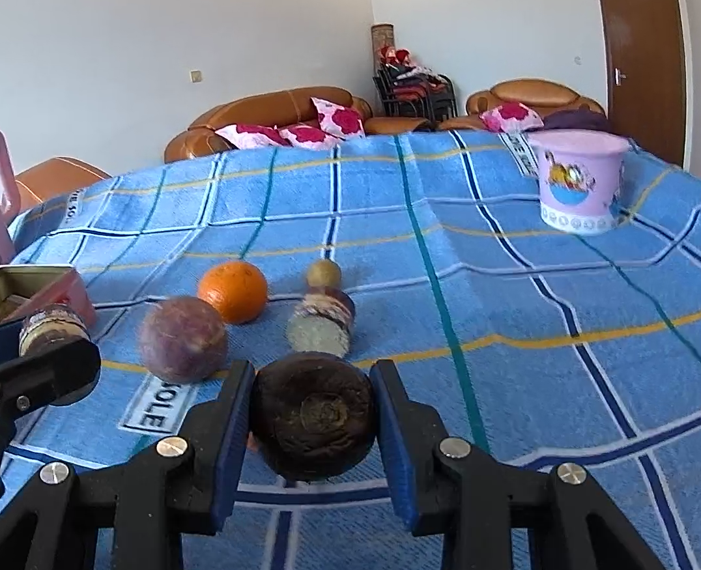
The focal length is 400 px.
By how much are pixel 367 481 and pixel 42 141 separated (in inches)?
98.99

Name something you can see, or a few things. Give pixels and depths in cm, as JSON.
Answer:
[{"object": "whole purple fruit", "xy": [184, 340], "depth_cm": 18.4}, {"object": "dark round fruit", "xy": [314, 421], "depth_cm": 10.2}]

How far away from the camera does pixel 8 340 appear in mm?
118

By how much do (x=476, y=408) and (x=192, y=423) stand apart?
0.128 metres

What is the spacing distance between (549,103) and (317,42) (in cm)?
222.3

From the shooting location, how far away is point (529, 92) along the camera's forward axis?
3.128 m

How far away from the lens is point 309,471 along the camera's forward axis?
101 mm

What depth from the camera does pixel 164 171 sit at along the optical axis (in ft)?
1.572

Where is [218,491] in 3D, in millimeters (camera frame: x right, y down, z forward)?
(-25, 41, 68)

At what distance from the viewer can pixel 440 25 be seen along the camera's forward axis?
3.530 m

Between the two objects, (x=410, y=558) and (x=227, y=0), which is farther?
(x=227, y=0)

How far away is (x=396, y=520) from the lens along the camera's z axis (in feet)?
0.414

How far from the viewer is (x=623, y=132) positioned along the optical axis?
3.031 metres

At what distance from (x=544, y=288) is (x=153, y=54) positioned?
2.804 metres

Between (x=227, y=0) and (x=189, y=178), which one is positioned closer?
(x=189, y=178)

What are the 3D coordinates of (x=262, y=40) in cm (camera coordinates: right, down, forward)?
(-68.1, -202.0, 279.6)

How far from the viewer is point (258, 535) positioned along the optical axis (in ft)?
0.411
